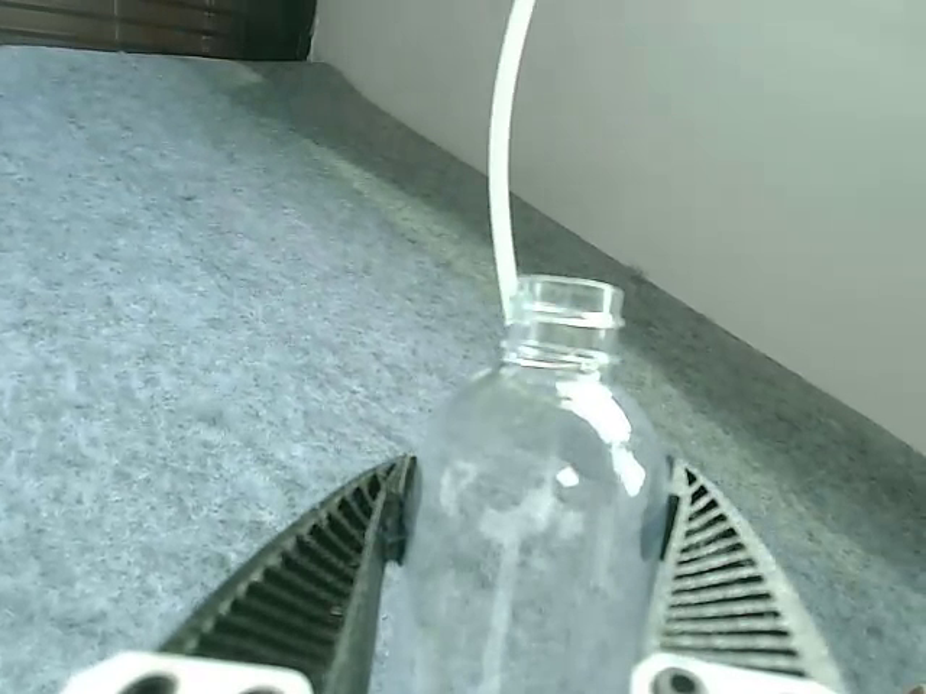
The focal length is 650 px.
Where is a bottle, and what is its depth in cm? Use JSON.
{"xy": [538, 512], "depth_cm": 9.9}
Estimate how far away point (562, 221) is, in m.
0.56
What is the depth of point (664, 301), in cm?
49.3
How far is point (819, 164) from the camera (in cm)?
41.7
